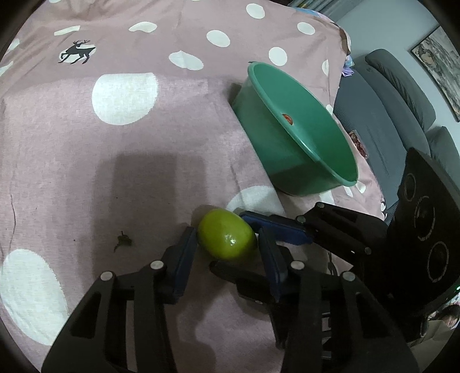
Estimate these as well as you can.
(1) What's the range from the camera to the pink spotted cloth at (86, 161)? Round it.
Solution: 4 in
(2) What's the range from the camera to the green fruit at (227, 234)? Round it.
Solution: 4 in
(3) For the log: distance between the green fruit at (227, 234) and the pink spotted cloth at (86, 161)? Round it.
Solution: 5 in
(4) Before I pick it up, is the green fruit at (227, 234) wider than 0.69 in?
Solution: yes
